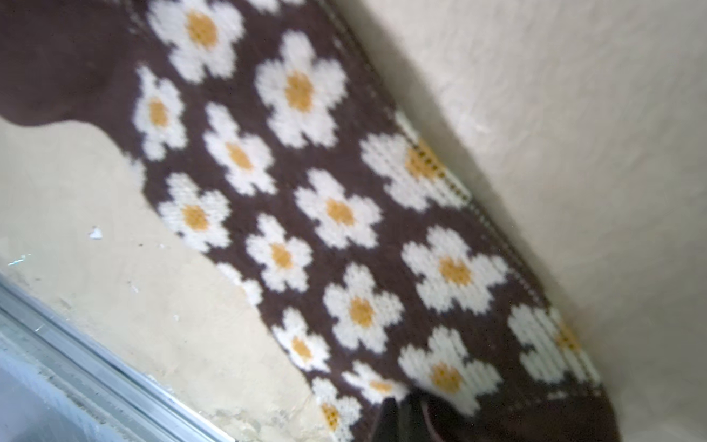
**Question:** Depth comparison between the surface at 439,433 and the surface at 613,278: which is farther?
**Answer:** the surface at 439,433

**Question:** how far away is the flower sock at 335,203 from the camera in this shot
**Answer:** 0.084m

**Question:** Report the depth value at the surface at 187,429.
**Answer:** 0.214m

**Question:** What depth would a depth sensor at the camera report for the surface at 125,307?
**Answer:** 0.177m

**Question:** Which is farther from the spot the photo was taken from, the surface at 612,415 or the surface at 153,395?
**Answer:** the surface at 153,395

